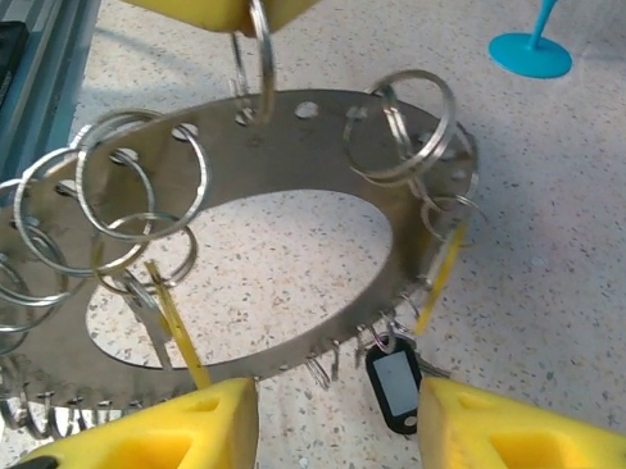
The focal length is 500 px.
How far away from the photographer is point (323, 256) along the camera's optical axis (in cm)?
29.1

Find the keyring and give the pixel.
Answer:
[303, 126]

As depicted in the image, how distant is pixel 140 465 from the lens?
0.075m

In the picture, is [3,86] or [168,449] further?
[3,86]

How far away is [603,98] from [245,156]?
410 mm

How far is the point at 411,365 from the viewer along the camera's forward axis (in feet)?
0.756

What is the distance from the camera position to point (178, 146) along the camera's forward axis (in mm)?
89

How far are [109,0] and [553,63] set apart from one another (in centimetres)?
42.5

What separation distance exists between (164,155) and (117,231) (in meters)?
0.017

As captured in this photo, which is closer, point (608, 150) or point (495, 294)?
point (495, 294)

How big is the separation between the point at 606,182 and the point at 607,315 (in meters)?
0.113

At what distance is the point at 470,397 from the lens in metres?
0.081

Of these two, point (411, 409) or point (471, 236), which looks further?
point (471, 236)

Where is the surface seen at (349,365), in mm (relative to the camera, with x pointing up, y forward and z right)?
(-64, 248, 18)

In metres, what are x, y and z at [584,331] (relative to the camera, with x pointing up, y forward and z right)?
(-0.051, 0.262, 0.144)

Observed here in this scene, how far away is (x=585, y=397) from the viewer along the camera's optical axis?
23.8 centimetres

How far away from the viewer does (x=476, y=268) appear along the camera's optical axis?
287 mm

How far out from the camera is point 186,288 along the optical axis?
0.903 ft
